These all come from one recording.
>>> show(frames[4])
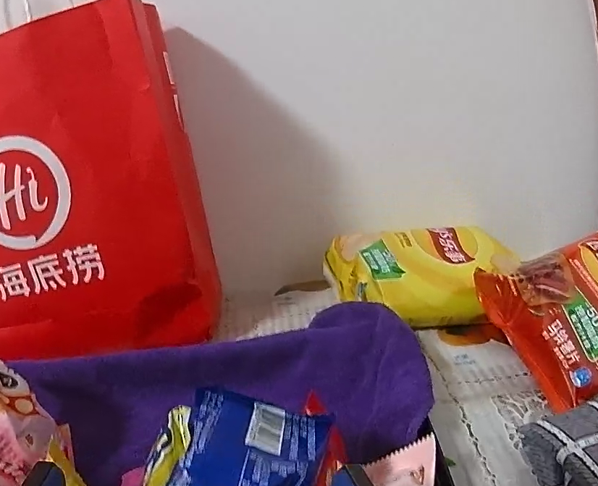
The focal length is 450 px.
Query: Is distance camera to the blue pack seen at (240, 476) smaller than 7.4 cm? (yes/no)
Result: No.
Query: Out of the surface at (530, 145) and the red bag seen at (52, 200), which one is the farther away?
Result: The surface at (530, 145).
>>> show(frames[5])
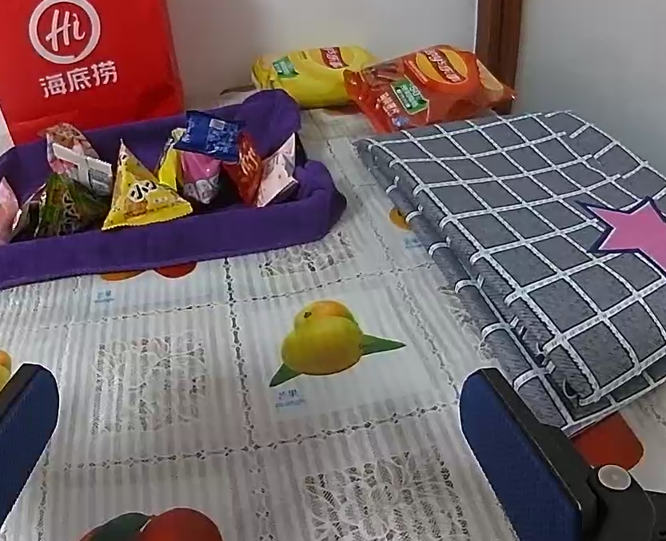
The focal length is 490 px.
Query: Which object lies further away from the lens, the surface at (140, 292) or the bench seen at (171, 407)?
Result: The surface at (140, 292).
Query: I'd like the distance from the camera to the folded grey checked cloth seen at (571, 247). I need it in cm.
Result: 33.8 cm.
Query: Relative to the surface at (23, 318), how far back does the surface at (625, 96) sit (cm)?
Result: 17.1 cm.
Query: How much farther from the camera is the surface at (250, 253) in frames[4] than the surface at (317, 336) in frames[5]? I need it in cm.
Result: 10.6 cm.
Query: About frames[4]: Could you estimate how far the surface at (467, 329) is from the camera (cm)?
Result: 33.4 cm.
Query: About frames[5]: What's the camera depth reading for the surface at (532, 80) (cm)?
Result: 66.6 cm.
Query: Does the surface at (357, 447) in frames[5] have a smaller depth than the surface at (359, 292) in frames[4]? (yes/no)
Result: Yes.
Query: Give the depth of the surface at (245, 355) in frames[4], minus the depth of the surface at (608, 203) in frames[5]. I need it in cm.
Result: -12.1 cm.
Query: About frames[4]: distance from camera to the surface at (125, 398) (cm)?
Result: 26.1 cm.
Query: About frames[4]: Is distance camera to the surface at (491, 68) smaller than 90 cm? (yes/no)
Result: Yes.
